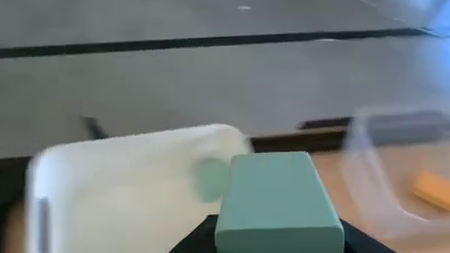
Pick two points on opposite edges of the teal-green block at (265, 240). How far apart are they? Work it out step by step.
Physical size ≈ 3.0 cm
Opposite edges: (215, 240), (343, 240)
Size in pixels = 343 - 215 = 128 px
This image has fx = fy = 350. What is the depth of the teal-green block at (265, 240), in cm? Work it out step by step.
Distance = focal length * physical size / size in pixels = 350 * 3.0 / 128 = 8.2 cm
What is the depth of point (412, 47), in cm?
210.8
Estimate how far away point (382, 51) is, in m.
2.04
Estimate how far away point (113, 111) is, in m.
1.50
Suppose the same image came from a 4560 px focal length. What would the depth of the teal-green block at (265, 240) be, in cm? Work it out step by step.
Distance = focal length * physical size / size in pixels = 4560 * 3.0 / 128 = 106.9 cm
